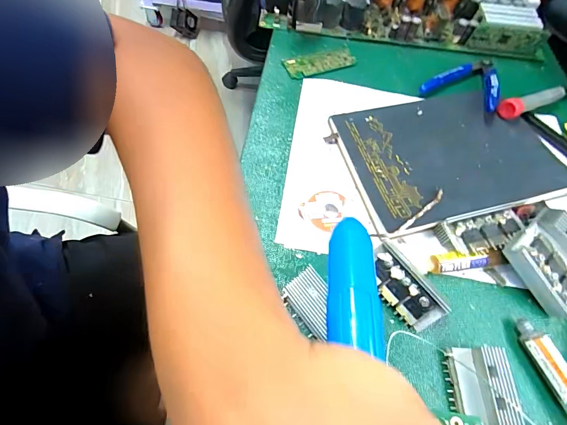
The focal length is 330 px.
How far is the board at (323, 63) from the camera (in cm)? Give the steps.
Edge pixels: (286, 70), (354, 57)
True size across the line of sight ≈ 8.5 cm
Apparent size = √((354 − 286)² + (70 − 57)²) = 69 px
Depth = focal length × true size ÷ apparent size = 330 × 8.5 ÷ 69 = 40.7 cm
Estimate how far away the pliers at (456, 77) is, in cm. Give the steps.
Edge pixels: (420, 85), (498, 104)
True size across the line of sight ≈ 9.3 cm
Apparent size = √((498 − 420)² + (104 − 85)²) = 80 px
Depth = focal length × true size ÷ apparent size = 330 × 9.3 ÷ 80 = 38.4 cm
